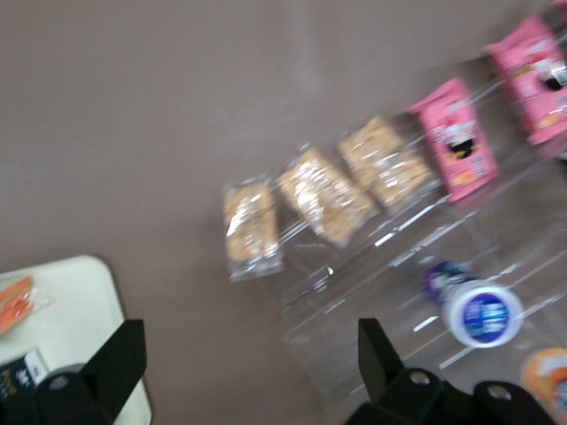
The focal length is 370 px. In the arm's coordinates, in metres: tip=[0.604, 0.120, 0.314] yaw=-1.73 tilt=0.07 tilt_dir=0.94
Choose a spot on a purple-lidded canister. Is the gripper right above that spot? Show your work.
Purple-lidded canister: at (485, 314)
Going straight down, the gripper lands at: (288, 213)
Gap right in the image ≈ 0.171 m
Gap up in the image ≈ -0.065 m
Image right, in the arm's axes = (cos(yaw), sin(yaw)) = (cos(-1.73), sin(-1.73)) = (-0.159, -0.987)
Image up, in the arm's axes = (-sin(yaw), cos(yaw)) = (0.987, -0.159)
Move = gap right · image right + gap up · image up = 0.171 · (-0.159, -0.987) + (-0.065) · (0.987, -0.159) = (-0.091, -0.158) m
New position = tip + move = (0.604, 0.120) + (-0.091, -0.158) = (0.513, -0.038) m
Distance to move = √((-0.091)² + (-0.158)²) = 0.182 m
Lined up (within 0.02 m)? 0.182 ≥ 0.02, so no
